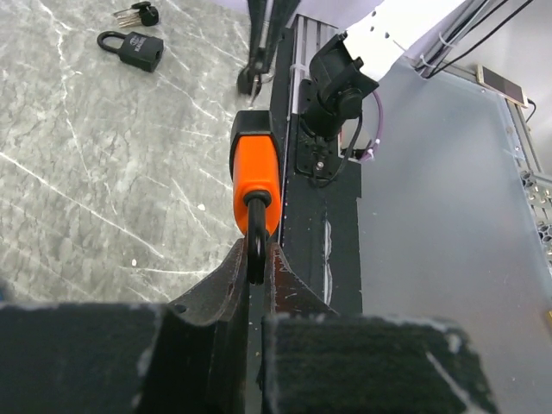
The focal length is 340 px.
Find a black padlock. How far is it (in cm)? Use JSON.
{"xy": [141, 51], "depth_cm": 48.9}
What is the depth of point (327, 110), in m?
0.488
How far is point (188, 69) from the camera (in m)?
0.536
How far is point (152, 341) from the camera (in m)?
0.033
